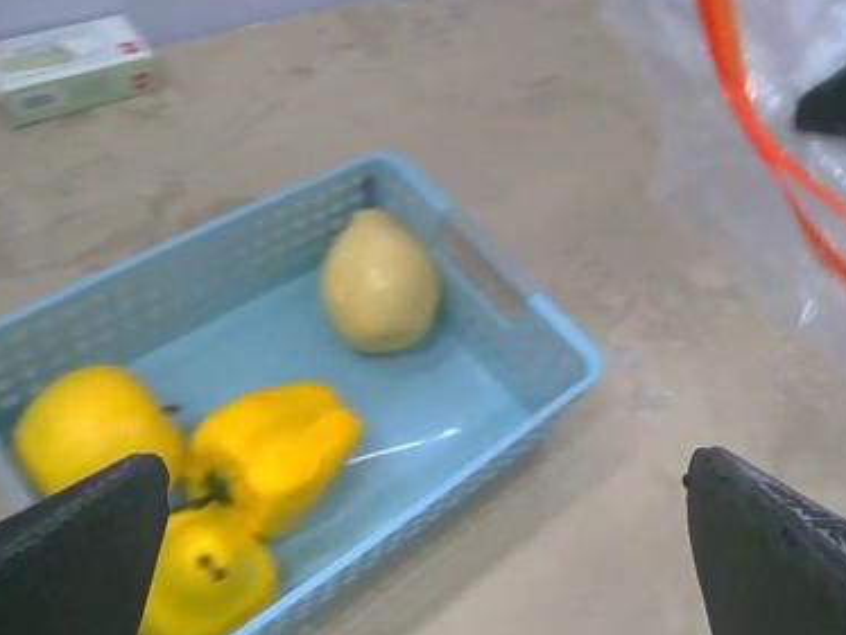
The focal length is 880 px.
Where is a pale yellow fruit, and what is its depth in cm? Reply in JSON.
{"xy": [378, 274], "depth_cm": 53.3}
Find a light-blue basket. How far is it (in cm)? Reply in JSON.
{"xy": [213, 315], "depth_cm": 55.1}
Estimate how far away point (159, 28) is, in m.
0.70
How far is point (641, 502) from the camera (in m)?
0.55
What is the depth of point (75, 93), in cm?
63.5
